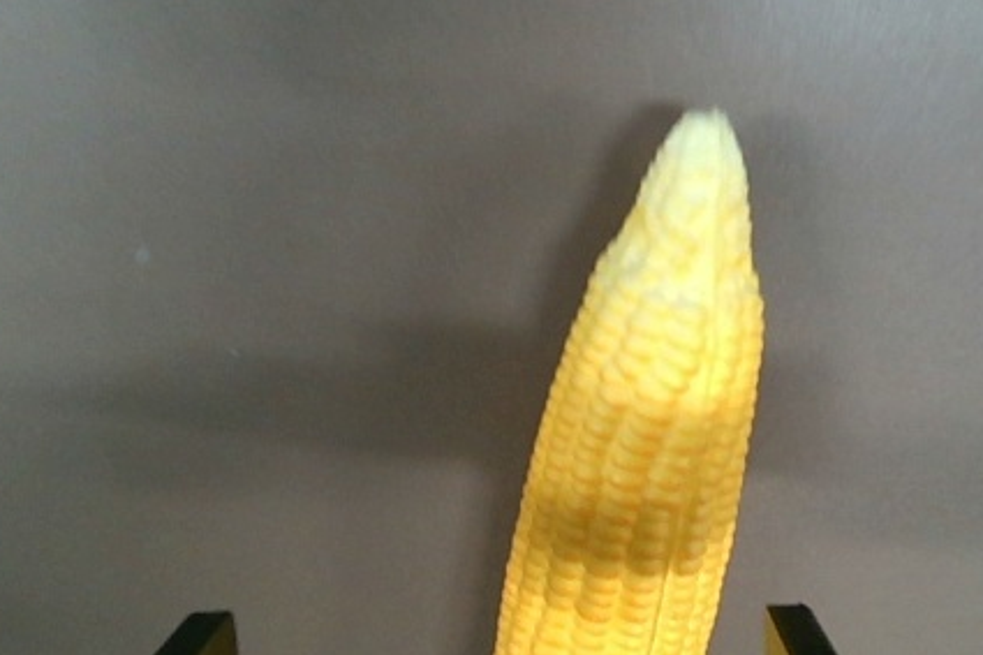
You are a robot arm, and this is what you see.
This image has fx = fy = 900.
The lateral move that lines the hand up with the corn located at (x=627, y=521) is 1 in to the right.
